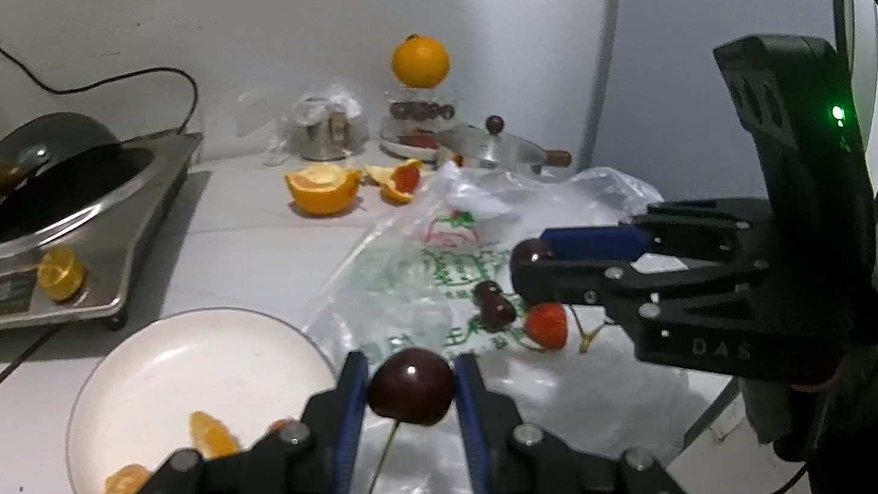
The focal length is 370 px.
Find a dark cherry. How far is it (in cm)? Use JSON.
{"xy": [412, 387], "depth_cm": 10.7}
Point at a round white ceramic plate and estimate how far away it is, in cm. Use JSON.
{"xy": [244, 368], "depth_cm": 23.3}
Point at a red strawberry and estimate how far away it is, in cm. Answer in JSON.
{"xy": [546, 325], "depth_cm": 27.3}
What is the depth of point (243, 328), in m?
0.242
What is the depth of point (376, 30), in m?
0.583
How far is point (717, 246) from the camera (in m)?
0.131
